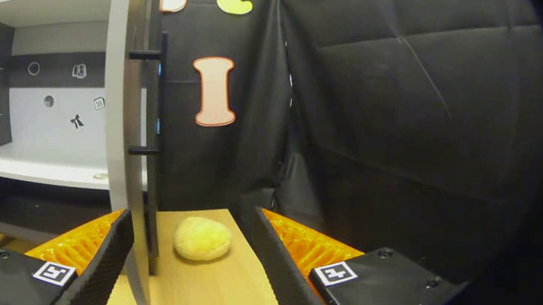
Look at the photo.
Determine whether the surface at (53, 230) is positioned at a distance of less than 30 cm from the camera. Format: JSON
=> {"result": false}
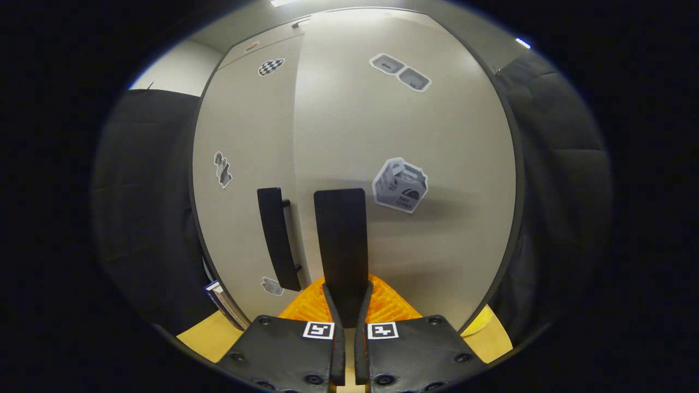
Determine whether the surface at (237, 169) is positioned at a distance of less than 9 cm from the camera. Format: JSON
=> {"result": false}
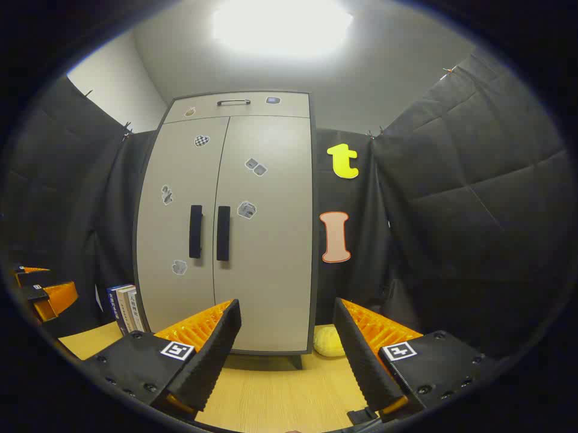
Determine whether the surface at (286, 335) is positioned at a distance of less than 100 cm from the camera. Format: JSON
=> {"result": true}
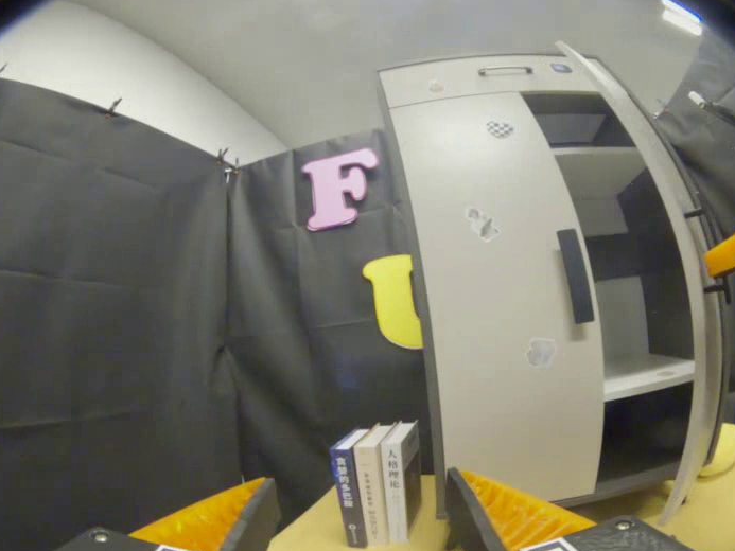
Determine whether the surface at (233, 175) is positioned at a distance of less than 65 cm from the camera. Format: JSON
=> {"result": false}
